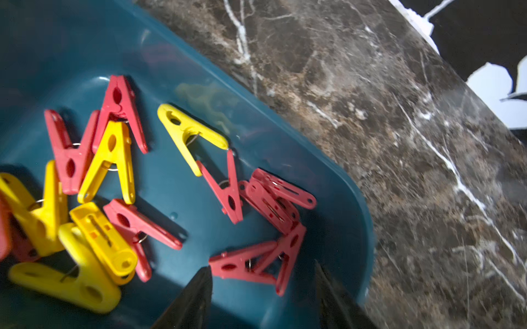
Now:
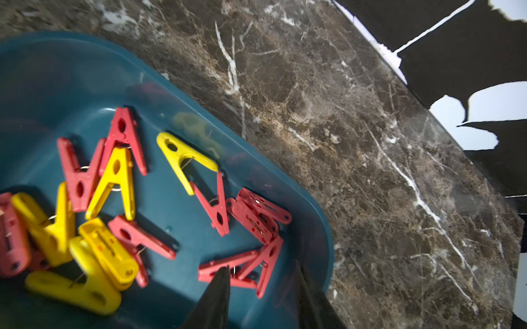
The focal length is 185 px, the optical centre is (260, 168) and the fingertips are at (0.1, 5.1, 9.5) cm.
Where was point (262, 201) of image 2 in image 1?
[280, 183]
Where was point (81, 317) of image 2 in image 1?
[74, 314]
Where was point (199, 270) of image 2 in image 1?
[210, 262]
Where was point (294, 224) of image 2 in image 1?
[319, 210]
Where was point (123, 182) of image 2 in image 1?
[120, 160]
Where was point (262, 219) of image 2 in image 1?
[280, 204]
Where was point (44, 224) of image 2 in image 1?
[32, 208]
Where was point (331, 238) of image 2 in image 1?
[370, 224]
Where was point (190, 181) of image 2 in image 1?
[197, 161]
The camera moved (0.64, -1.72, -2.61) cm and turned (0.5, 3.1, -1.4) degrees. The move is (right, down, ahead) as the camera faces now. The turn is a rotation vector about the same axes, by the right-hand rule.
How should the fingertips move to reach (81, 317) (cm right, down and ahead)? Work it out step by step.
In image 1: (74, 314)
Lens distortion: small
Corrected for the turn = (74, 314) rotated by (-0.5, -3.1, 1.4) degrees = (47, 320)
Parallax in x = 47 - 81 = -34 px
Pixels from centre = 47 - 260 = -213 px
Depth = (focal length * move right - pixels from centre * move ahead) / parallax = (185 * 0.64 - (-213) * (-2.61)) / (-34) = (118.4 - 555.93) / (-34) = -437.53 / (-34) = 12.9 cm
Right of the camera ~ -12.6 cm
Down from the camera ~ 9.7 cm
Offset = (right, down, depth) - fingertips = (-12.6, 9.7, 12.9) - (0.1, 5.1, 9.5) = (-12.7, 4.6, 3.4) cm
Would the fingertips close on that exact spot? no
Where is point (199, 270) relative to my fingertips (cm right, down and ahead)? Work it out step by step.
In image 1: (210, 262)
Lens distortion: small
Corrected for the turn = (210, 262) rotated by (-0.5, -3.1, 1.4) degrees = (196, 264)
Parallax in y = 264 - 270 = -6 px, too small to triangulate
Depth ~ 16.2 cm
Right of the camera ~ -5.3 cm
Down from the camera ~ 8.3 cm
Offset = (right, down, depth) - fingertips = (-5.3, 8.3, 16.2) - (0.1, 5.1, 9.5) = (-5.4, 3.2, 6.7) cm
Would the fingertips close on that exact spot? no
